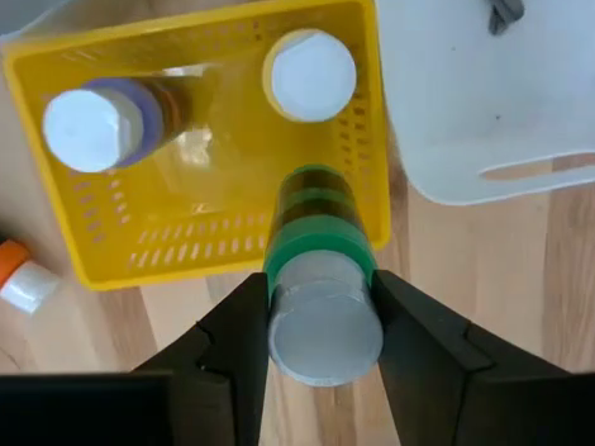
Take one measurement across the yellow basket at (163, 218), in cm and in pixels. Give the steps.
True span ≈ 15.2 cm
Edge pixels: (41, 170), (383, 113)
Apparent span = √((383 - 41)² + (170 - 113)²) = 347 px
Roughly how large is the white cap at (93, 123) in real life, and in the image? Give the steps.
True span ≈ 2.7 cm
Edge pixels: (93, 89), (93, 171)
Apparent span = 171 - 89 = 82 px
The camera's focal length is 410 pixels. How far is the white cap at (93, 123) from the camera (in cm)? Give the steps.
Depth = focal length · true span / apparent span = 410 · 2.7 / 82 = 13.5 cm
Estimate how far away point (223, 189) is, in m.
0.242
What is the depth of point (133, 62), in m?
0.206
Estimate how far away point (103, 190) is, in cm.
21.8
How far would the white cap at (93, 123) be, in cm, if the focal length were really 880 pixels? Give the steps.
Depth = focal length · true span / apparent span = 880 · 2.7 / 82 = 29.0 cm
